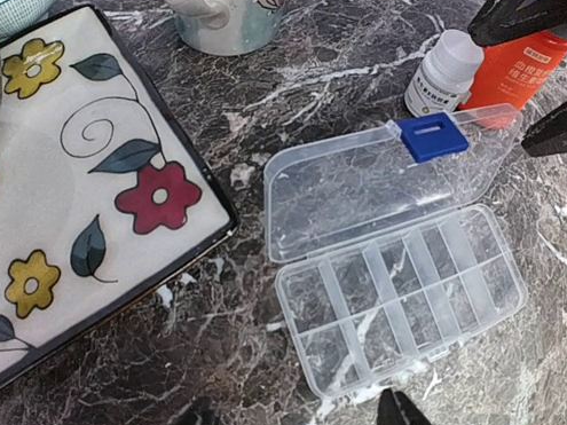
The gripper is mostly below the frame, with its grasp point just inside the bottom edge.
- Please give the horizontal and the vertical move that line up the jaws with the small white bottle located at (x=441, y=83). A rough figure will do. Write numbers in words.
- Eight centimetres right, then seven centimetres up.
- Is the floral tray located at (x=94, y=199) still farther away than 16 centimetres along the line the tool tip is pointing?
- Nope.
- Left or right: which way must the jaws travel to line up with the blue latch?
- Right.
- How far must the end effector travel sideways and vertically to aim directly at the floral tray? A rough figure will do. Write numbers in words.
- Eleven centimetres left, then one centimetre up.
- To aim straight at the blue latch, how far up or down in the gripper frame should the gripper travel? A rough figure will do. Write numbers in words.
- Five centimetres up.
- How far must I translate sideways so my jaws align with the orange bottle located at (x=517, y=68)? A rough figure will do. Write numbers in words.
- Thirteen centimetres right.
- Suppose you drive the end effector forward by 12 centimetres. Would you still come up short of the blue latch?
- Nope.
